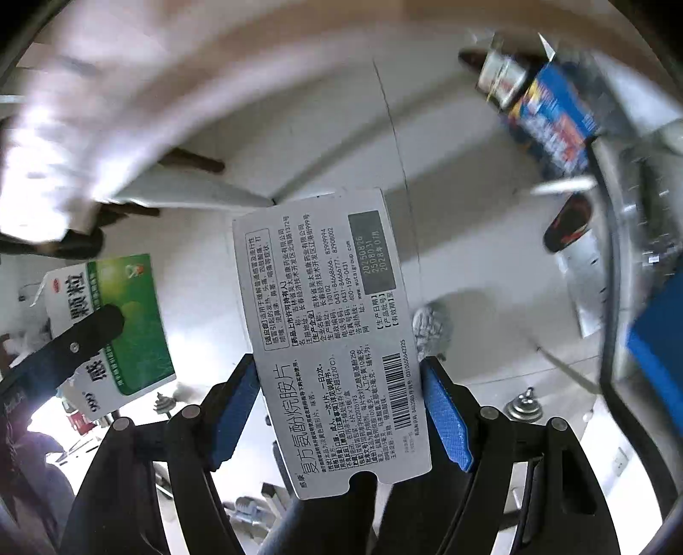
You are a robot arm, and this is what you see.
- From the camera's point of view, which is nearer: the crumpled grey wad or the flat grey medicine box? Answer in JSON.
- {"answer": "flat grey medicine box"}
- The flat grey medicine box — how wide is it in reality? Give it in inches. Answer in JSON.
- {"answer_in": 2.9}
